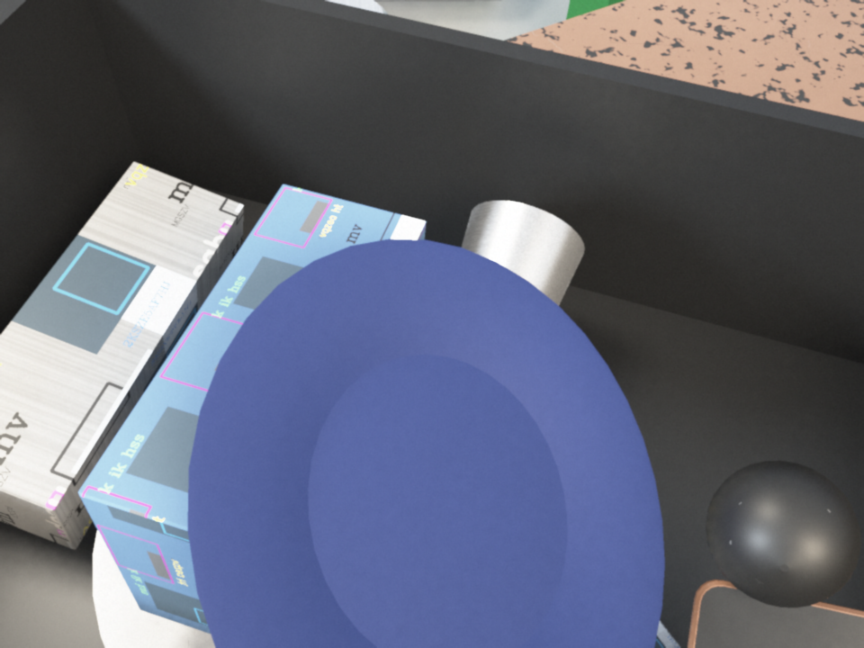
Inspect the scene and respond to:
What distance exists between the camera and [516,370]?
0.318 m

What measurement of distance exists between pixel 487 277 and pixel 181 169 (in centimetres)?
34.0

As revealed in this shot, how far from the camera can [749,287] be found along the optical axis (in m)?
0.494

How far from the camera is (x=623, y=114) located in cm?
42.3

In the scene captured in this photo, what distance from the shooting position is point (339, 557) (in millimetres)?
254

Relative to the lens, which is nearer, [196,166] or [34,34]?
[34,34]

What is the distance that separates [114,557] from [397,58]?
11.47 inches

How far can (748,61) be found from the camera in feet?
2.293

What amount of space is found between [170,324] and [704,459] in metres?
0.316

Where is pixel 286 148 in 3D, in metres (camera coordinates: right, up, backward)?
(-0.095, 0.115, -0.522)

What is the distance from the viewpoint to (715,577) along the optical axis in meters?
0.433

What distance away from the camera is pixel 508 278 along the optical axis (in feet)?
1.055

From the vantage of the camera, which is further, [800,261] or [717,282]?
[717,282]

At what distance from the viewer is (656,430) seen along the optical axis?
1.583 feet

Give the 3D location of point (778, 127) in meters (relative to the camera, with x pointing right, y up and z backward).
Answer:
(0.173, 0.098, -0.401)

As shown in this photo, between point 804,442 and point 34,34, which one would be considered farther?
point 804,442

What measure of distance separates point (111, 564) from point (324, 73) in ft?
0.936
